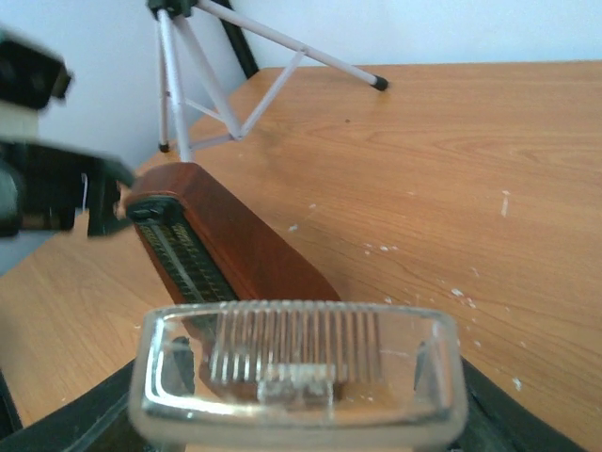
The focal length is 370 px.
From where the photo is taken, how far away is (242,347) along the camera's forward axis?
63mm

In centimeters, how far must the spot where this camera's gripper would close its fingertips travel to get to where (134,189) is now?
13.3

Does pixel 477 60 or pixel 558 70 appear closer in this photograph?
pixel 558 70

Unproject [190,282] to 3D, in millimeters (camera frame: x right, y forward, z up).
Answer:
(-60, 201, -32)

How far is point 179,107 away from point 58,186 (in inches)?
6.54

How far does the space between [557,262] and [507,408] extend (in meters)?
0.285

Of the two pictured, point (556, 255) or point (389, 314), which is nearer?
point (389, 314)

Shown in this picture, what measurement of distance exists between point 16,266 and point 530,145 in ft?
2.476

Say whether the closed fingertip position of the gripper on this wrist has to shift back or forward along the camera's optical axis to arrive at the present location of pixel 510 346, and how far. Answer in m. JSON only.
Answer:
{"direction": "forward", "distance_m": 0.164}

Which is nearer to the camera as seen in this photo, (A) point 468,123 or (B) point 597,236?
(B) point 597,236

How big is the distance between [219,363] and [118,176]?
0.251 meters

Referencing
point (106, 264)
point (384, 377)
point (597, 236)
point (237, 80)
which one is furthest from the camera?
point (237, 80)

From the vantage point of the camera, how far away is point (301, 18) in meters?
0.705

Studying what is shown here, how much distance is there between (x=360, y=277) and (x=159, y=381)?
0.971 ft

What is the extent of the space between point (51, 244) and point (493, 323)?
2.139 feet

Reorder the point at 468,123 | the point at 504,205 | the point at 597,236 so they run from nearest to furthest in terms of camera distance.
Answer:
the point at 597,236 → the point at 504,205 → the point at 468,123

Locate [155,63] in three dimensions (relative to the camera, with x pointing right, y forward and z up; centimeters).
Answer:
(-29.6, 74.6, 32.8)

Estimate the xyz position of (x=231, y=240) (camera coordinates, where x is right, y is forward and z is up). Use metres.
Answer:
(-0.036, 0.195, -0.009)

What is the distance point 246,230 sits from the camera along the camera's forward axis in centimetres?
21.0

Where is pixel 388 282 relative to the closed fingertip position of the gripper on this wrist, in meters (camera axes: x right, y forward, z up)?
(0.077, 0.236, -0.020)

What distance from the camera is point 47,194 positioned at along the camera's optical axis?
26.8 cm

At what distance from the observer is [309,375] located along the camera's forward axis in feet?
0.200

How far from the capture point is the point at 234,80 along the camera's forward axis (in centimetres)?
89.2

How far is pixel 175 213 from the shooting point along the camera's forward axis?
0.175 m

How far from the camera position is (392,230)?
37.3cm

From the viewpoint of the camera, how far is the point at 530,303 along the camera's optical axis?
275mm

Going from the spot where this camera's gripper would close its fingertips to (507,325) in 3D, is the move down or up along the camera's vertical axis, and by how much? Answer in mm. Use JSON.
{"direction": "down", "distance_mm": 42}
